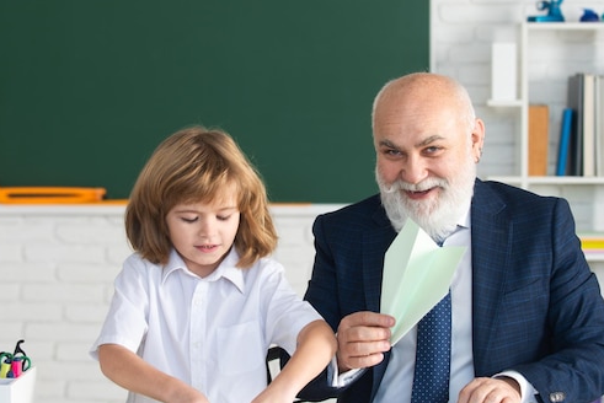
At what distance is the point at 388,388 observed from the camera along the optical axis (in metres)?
2.05

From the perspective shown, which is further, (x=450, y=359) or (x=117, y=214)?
(x=117, y=214)

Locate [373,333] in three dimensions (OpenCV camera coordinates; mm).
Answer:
(114, 211, 1675)

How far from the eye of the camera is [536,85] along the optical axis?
389 cm

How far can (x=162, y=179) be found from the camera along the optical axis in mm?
1830

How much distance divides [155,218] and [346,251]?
17.8 inches

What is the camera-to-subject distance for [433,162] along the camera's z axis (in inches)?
81.7

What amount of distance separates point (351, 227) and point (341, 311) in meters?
0.17

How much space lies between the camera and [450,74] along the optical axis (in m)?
3.88

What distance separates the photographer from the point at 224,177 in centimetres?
183

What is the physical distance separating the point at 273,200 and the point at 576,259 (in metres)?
1.88

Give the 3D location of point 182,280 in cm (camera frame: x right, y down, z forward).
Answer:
(-22, 14, 190)

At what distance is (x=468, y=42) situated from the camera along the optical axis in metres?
3.88

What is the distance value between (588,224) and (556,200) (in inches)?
75.9

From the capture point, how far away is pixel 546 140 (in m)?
3.79

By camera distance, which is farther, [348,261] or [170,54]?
[170,54]

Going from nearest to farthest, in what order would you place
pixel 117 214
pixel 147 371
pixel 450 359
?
1. pixel 147 371
2. pixel 450 359
3. pixel 117 214

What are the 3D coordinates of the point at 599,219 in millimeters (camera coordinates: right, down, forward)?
(1111, 67, 3929)

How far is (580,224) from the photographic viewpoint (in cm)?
395

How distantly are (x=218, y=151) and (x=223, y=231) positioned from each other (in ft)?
0.52

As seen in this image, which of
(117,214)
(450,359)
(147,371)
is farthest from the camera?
(117,214)

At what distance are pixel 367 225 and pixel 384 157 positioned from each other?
0.53 ft
